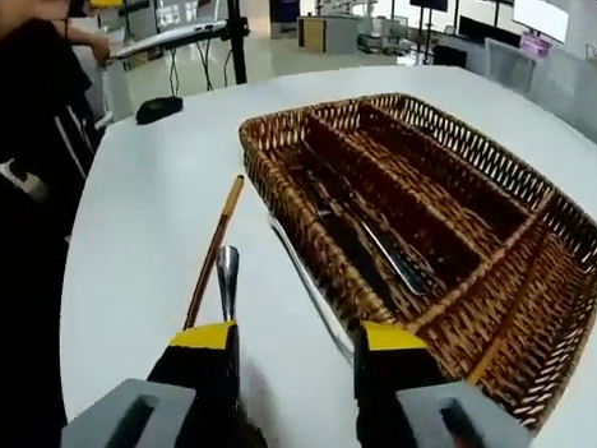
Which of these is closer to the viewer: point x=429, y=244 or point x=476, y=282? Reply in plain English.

When point x=429, y=244 and point x=476, y=282 are compared by distance to the camera, the closer is point x=476, y=282.

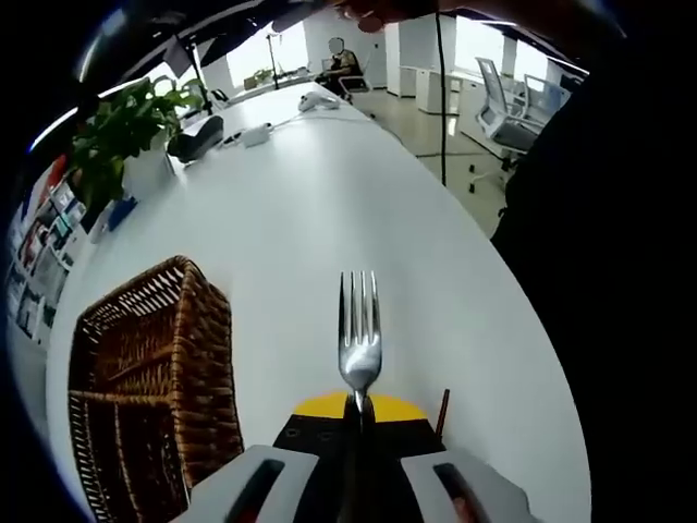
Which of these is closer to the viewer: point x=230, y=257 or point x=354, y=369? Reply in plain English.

When point x=230, y=257 and point x=354, y=369 are compared by distance to the camera, the closer is point x=354, y=369.

